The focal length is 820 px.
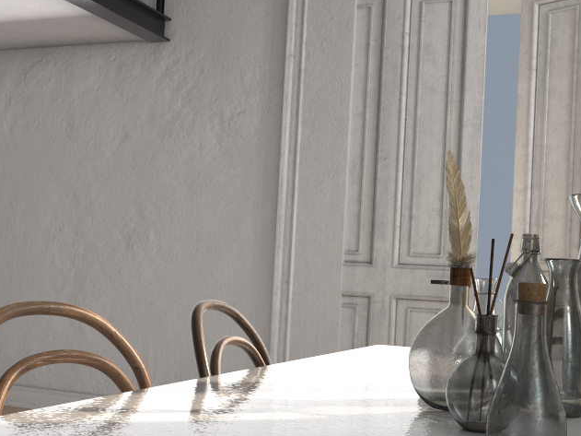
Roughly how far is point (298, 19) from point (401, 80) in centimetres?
77

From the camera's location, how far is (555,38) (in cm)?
471

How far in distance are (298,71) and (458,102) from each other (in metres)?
1.01

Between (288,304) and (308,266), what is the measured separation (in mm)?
256

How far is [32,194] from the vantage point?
18.8ft

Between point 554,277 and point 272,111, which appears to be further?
point 272,111

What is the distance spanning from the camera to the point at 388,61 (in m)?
4.77

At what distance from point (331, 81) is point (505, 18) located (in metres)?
40.1

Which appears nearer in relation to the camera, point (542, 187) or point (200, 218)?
point (542, 187)

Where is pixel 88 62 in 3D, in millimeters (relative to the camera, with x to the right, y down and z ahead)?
(-1353, -1046, 5641)

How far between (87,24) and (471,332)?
4410 mm

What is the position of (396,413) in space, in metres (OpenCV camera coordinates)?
(0.16, 0.30, 1.25)

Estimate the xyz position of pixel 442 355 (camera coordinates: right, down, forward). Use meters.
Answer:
(0.24, 0.21, 1.26)

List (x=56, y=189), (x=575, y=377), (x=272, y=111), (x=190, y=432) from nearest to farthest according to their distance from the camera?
(x=190, y=432), (x=575, y=377), (x=272, y=111), (x=56, y=189)

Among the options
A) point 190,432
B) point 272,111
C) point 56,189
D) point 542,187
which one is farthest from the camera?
point 56,189

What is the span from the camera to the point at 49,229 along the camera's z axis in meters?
5.66

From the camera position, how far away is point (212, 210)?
5.15m

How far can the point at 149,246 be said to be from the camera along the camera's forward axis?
5.32m

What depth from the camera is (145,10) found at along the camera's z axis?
205 inches

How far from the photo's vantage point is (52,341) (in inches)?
219

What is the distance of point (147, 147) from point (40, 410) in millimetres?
4334

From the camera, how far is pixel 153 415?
45.3 inches

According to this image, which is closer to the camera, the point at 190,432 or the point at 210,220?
the point at 190,432
